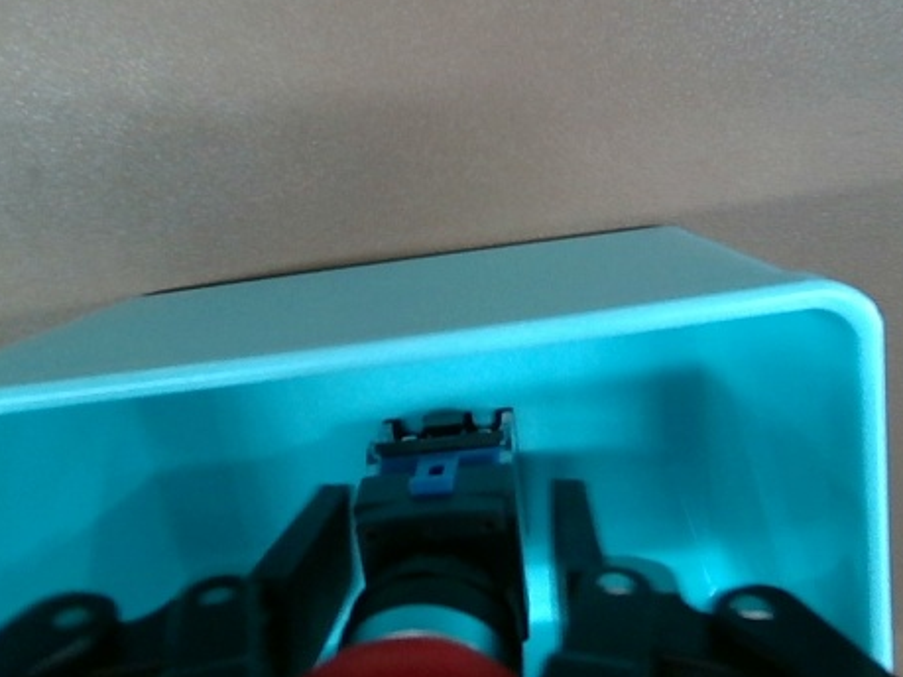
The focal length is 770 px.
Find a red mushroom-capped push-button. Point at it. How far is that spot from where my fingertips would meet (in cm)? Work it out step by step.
Where the fingertips would meet: at (450, 523), depth ≈ 16.4 cm
Red mushroom-capped push-button: at (421, 662), depth ≈ 9.6 cm
Ahead = object depth - fingertip depth = 9.6 - 16.4 = -6.8 cm
Right of the fingertips ≈ 0.1 cm
Down from the fingertips ≈ -0.8 cm
Straight-line distance = sqrt(ahead^2 + right^2 + down^2) = sqrt((-6.8)^2 + 0.1^2 + (-0.8)^2) = 6.8 cm
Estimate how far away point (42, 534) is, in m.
0.14
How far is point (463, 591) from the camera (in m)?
0.11
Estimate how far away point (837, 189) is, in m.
0.16
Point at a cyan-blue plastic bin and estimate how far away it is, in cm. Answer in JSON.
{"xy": [789, 404], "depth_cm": 12.0}
